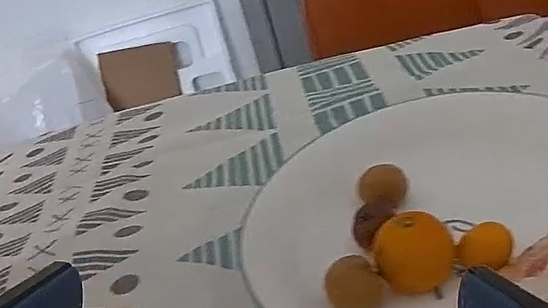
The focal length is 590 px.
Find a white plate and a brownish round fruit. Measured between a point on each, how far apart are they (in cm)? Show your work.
White plate: pixel (528, 163), depth ≈ 30.3 cm
Brownish round fruit: pixel (383, 180), depth ≈ 31.5 cm
Offset in the image plane ≈ 8.1 cm
Depth offset = 31.5 - 30.3 = 1.2 cm
Total distance = sqrt(offset in the image plane^2 + depth offset^2) = sqrt(8.1^2 + 1.2^2) = 8.2 cm
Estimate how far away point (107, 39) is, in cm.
176.1
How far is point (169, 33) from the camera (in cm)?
174.6
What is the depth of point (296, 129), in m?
0.438
